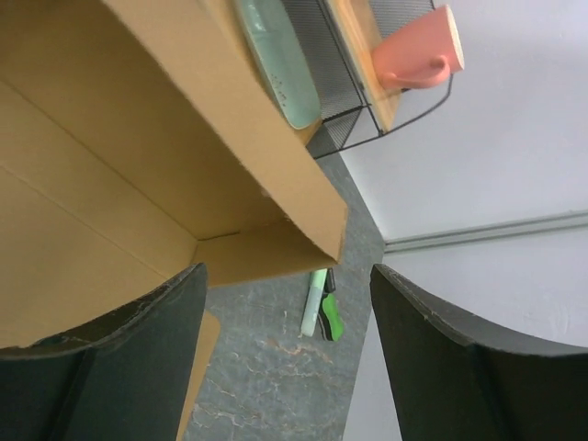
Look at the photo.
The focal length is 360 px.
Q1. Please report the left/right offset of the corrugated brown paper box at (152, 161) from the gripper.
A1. left: 11.6 centimeters

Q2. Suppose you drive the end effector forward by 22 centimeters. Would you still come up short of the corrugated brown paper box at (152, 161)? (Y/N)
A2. N

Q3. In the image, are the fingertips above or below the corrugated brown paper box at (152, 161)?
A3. below

